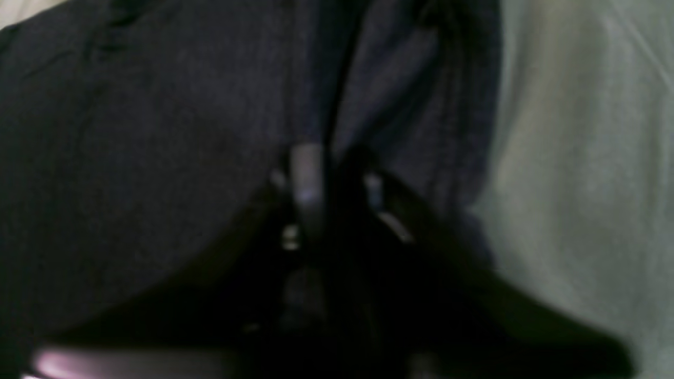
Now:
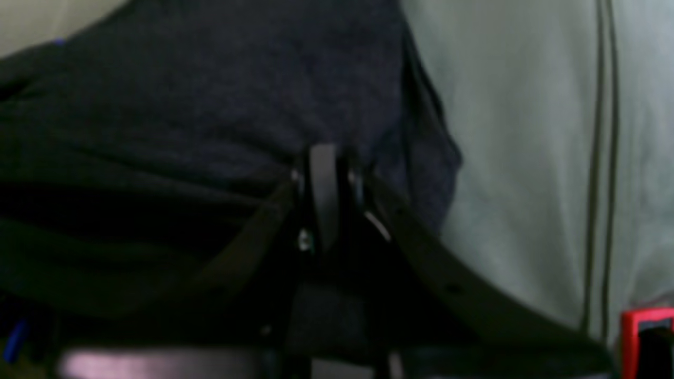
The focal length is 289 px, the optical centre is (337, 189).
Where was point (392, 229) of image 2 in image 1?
on the gripper
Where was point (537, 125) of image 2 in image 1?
out of view
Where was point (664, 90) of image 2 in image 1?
out of view
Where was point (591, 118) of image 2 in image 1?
out of view
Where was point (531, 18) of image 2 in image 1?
out of view
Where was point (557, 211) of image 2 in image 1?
out of view
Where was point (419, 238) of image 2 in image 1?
on the gripper
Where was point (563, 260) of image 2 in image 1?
out of view
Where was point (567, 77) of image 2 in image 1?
out of view
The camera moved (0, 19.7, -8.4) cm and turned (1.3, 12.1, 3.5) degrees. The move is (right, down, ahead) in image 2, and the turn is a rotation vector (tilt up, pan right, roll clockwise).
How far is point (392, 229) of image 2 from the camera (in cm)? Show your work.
In image 1: it moves with the camera, so can't triangulate
Estimated depth: about 7.6 cm
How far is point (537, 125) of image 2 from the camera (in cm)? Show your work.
In image 1: out of view, so can't triangulate
Estimated depth: about 15.5 cm
